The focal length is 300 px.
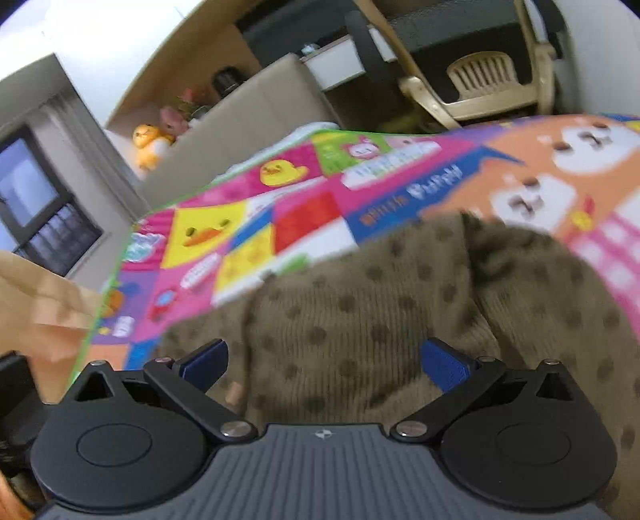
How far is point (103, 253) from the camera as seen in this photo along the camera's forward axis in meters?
2.093

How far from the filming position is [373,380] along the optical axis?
147mm

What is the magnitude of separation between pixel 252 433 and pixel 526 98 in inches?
36.37

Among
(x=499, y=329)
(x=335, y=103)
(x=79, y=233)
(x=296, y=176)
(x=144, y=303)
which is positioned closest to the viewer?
(x=499, y=329)

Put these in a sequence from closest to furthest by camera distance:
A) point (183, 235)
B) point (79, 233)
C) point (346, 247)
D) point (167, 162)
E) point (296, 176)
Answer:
point (346, 247), point (183, 235), point (296, 176), point (167, 162), point (79, 233)

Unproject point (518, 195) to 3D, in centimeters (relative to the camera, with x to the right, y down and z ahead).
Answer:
(16.0, -6.6, 20.6)

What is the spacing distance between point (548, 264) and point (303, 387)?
15.2 cm

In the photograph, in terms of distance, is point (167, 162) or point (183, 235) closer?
point (183, 235)

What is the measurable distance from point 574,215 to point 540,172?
0.072 meters

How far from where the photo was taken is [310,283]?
0.190m

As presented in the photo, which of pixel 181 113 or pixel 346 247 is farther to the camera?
pixel 181 113

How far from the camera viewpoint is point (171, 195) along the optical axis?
1632mm

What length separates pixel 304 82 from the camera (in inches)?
40.71

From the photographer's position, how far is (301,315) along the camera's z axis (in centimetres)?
17.9

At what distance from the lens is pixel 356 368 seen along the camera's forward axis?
15.2 centimetres

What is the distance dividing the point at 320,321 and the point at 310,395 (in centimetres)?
4.4

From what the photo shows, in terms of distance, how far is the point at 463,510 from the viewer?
0.032 meters

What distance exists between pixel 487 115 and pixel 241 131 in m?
1.042

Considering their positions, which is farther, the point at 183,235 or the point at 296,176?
the point at 296,176

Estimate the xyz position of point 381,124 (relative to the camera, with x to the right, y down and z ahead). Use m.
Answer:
(0.274, -0.741, 1.337)

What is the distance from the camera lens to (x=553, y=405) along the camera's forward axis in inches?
1.98

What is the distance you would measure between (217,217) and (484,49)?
84.2cm

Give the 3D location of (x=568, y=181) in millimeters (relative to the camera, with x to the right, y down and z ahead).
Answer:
(204, -77, 181)
